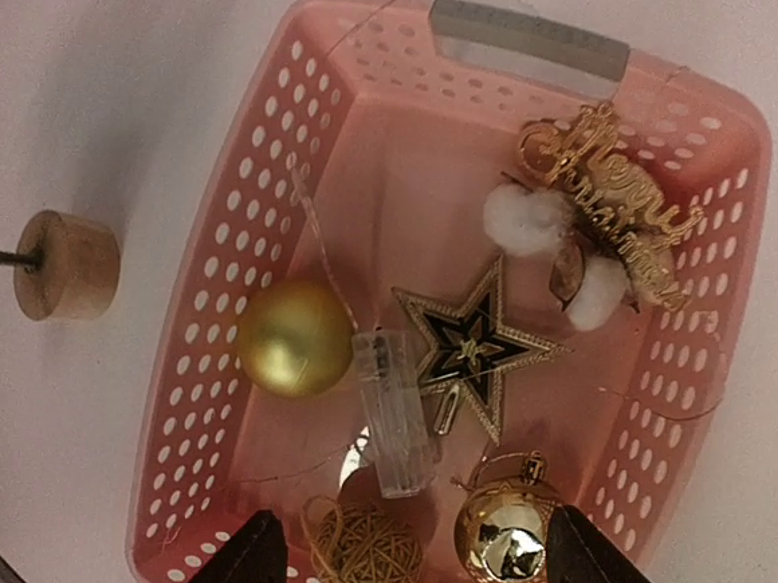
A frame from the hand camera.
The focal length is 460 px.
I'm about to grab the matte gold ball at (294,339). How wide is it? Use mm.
55 mm or so.
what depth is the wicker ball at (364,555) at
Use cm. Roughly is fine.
The wicker ball at (364,555) sits about 19 cm away.
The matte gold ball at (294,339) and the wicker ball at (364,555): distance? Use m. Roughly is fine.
Close to 0.10 m.
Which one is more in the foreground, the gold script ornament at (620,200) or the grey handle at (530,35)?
The closer one is the grey handle.
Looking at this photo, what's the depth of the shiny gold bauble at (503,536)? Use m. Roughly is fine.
Approximately 0.19 m.
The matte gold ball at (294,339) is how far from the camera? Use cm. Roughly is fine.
Somewhere near 20 cm.
